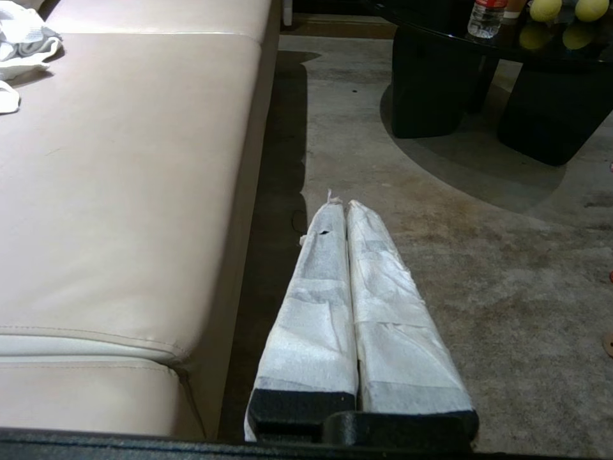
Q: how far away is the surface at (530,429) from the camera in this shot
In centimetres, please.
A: Roughly 74 cm
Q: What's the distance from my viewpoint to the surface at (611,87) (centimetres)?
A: Roughly 112 cm
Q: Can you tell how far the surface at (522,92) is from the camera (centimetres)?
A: Roughly 129 cm
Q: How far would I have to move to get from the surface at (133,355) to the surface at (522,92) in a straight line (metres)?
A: Roughly 1.35 m
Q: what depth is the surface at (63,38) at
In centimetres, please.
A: Roughly 82 cm
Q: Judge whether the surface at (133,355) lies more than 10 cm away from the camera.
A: Yes
